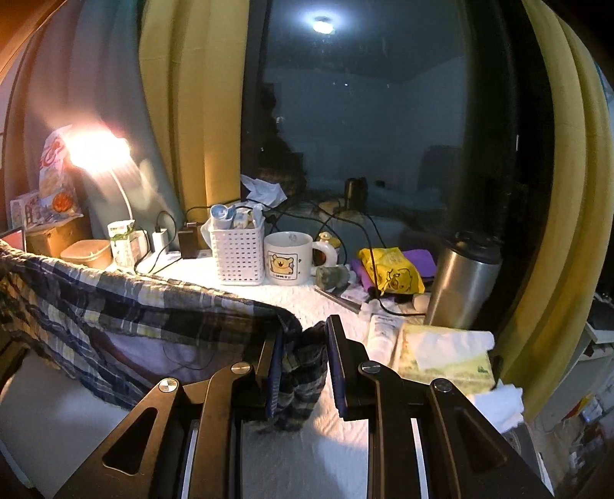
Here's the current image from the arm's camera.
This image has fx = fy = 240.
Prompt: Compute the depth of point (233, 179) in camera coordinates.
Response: Roughly 17.7in.

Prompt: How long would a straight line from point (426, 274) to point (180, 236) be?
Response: 21.4in

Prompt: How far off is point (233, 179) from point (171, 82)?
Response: Around 11.2in.

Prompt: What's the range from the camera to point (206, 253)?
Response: 20.3in, roughly.

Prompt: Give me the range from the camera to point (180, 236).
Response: It's about 18.3in away.

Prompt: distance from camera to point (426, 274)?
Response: Depth: 18.3in.

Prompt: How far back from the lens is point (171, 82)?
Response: Estimated at 13.2in.

